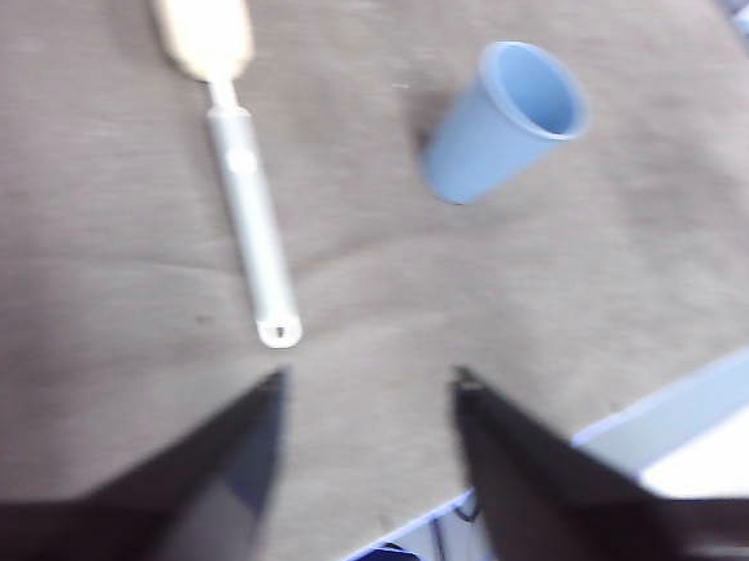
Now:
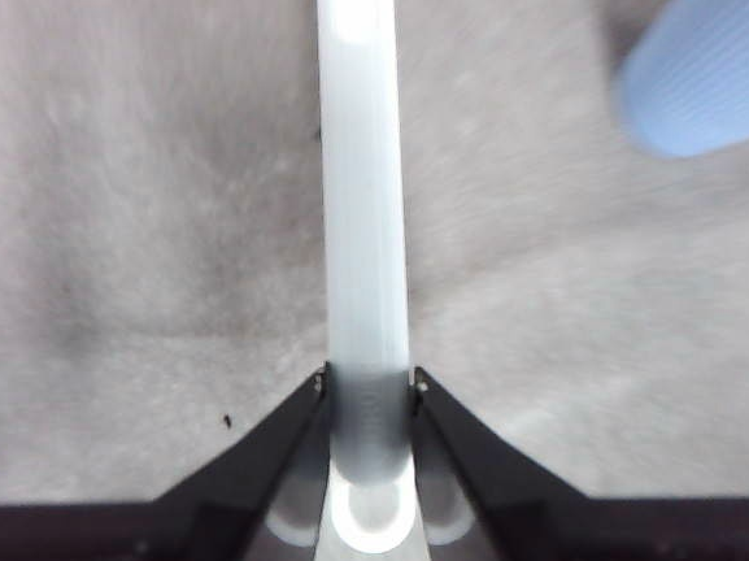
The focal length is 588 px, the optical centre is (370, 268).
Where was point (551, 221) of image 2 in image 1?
[391, 228]
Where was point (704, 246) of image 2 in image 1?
[473, 250]
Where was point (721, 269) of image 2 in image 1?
[483, 263]
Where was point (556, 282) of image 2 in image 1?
[396, 261]
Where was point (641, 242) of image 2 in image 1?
[441, 245]
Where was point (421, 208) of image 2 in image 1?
[317, 212]
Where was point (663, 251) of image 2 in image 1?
[453, 251]
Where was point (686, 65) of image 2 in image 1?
[456, 142]
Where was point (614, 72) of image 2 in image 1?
[419, 156]
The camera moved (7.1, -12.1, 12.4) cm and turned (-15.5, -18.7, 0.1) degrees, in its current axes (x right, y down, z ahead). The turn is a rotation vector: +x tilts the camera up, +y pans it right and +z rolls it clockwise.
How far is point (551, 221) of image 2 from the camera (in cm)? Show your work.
Match in image 1: (391, 228)
Lens distortion: small
With the camera's turn undone = (391, 228) rotated by (15.5, 18.7, -0.1) degrees = (601, 50)
Shift in y = 50 - 221 = -171 px
Pixels from centre = 50 - 268 = -218 px
Depth = (focal length * move down - pixels from centre * move ahead) / shift = (588 * (-12.1) - (-218) * 12.4) / (-171) = (-7114.8 - (-2703.2)) / (-171) = -4411.6 / (-171) = 25.8 cm
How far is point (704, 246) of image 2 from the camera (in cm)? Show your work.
Match in image 1: (473, 250)
Lens distortion: small
With the camera's turn undone = (473, 250) rotated by (15.5, 18.7, -0.1) degrees = (704, 70)
Shift in y = 70 - 246 = -176 px
Pixels from centre = 70 - 268 = -198 px
Depth = (focal length * move down - pixels from centre * move ahead) / shift = (588 * (-12.1) - (-198) * 12.4) / (-176) = (-7114.8 - (-2455.2)) / (-176) = -4659.6 / (-176) = 26.5 cm
